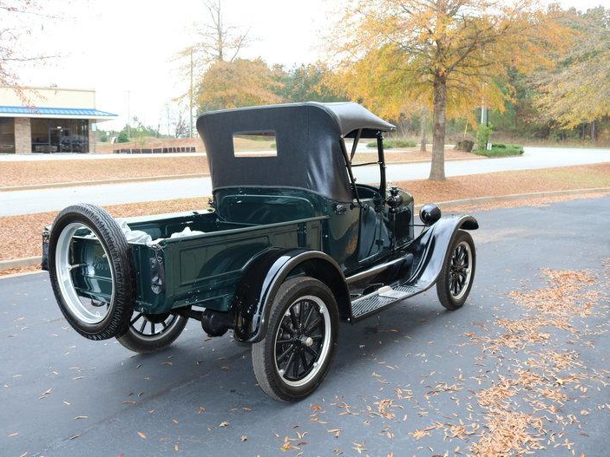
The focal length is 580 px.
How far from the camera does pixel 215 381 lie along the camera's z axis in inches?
167

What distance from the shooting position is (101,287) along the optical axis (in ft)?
12.6

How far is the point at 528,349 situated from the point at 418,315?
4.09ft

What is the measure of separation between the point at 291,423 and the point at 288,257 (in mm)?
1052

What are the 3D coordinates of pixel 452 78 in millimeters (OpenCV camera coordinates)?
(4395, -4473, 17131)

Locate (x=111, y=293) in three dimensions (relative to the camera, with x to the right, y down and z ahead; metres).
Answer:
(-1.23, 0.42, 3.67)

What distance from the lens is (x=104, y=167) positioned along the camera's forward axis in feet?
84.9

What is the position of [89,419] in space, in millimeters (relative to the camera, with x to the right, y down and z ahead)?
(-1369, 1214, 3663)

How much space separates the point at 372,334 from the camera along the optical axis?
525cm

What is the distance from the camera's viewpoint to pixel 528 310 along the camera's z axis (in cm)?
589

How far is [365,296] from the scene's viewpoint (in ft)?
16.0

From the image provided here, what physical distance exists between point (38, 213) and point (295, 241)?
9.69 metres

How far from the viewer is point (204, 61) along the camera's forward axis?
30.3 meters

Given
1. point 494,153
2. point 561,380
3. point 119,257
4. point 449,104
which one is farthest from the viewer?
point 494,153

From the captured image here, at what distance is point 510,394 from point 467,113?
672 inches

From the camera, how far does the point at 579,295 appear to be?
21.2 ft

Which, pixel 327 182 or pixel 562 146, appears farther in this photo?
pixel 562 146

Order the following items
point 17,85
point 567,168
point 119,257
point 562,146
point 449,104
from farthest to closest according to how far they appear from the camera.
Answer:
1. point 562,146
2. point 567,168
3. point 449,104
4. point 17,85
5. point 119,257

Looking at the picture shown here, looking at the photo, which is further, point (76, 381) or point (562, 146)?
point (562, 146)

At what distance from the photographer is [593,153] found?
136ft

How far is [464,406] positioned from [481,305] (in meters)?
2.51

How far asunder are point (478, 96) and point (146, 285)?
1623cm
